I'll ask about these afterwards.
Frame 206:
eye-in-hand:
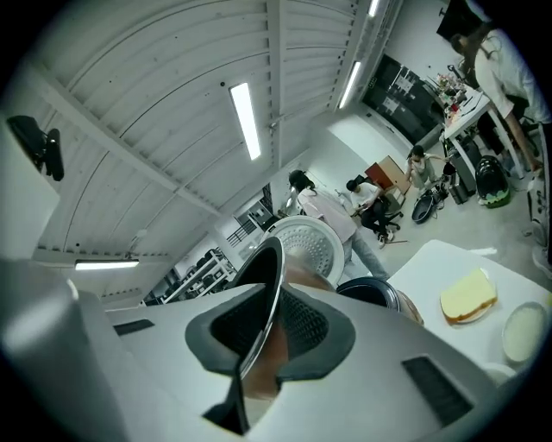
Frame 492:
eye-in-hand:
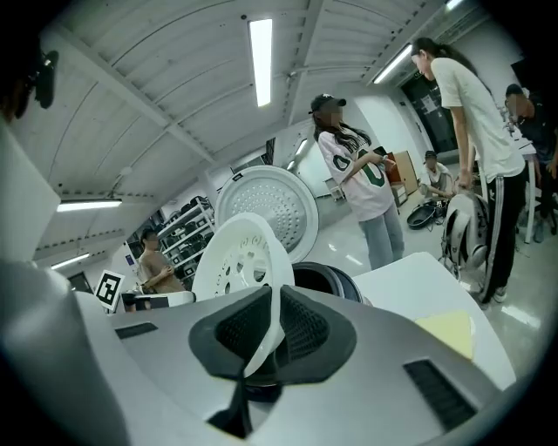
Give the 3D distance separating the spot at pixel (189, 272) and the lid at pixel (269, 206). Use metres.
3.42
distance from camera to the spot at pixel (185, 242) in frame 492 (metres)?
2.76
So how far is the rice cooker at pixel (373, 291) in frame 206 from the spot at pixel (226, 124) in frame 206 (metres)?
2.25
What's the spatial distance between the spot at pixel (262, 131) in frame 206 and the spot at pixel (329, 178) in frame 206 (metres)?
2.57
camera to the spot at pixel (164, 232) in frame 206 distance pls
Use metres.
2.31
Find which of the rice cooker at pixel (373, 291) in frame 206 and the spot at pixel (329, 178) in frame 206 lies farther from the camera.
spot at pixel (329, 178) in frame 206
